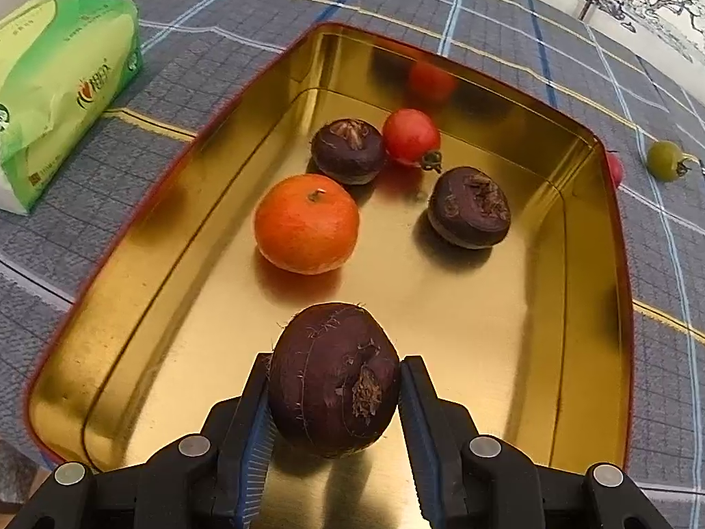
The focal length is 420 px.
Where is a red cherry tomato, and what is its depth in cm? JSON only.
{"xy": [408, 135], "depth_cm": 20.1}
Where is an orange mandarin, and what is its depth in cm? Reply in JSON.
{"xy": [308, 222], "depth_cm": 15.1}
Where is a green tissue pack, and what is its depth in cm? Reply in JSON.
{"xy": [30, 107], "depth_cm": 15.0}
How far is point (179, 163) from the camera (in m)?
0.13
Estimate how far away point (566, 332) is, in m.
0.18
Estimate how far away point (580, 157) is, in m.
0.21
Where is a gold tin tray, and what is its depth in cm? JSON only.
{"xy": [172, 232], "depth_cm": 15.0}
